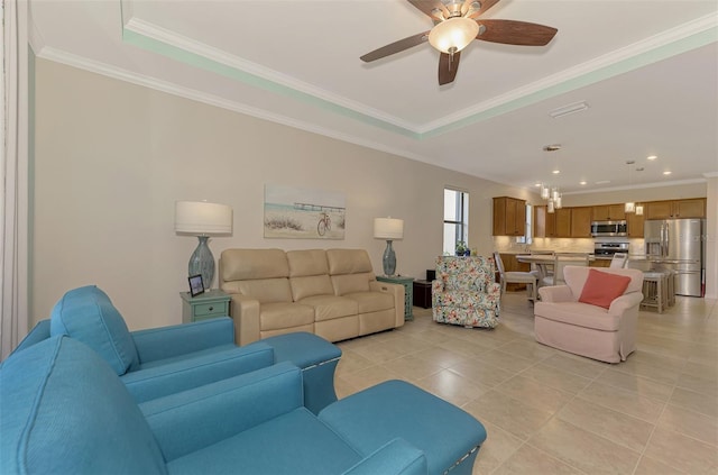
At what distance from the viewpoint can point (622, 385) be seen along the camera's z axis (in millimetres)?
2422

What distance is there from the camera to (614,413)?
6.64ft

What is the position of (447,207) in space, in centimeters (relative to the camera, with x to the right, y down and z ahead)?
(183, -63, 615)

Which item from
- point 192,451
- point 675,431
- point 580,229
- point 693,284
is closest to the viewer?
point 192,451

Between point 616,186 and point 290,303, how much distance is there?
343 inches

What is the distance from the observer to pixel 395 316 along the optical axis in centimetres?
372

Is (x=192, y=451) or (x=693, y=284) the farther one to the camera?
(x=693, y=284)

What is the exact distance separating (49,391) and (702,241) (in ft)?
31.8

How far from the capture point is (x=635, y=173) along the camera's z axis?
6145mm

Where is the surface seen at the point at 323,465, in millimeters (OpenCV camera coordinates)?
(-114, 732, 951)

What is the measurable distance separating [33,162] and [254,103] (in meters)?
1.95

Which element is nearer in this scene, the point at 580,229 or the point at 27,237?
the point at 27,237

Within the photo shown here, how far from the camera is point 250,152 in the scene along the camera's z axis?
349cm

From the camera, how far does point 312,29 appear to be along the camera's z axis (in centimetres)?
239

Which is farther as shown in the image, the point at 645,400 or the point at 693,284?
the point at 693,284

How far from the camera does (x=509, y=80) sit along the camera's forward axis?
120 inches

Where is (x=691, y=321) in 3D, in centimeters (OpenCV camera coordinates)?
(485, 123, 431)

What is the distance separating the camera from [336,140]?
13.9 ft

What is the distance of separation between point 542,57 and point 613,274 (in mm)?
2405

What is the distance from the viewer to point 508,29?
1848 millimetres

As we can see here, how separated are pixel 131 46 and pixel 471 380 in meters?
3.90

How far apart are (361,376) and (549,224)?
323 inches

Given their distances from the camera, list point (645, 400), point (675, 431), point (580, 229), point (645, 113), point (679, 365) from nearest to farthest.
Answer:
point (675, 431)
point (645, 400)
point (679, 365)
point (645, 113)
point (580, 229)
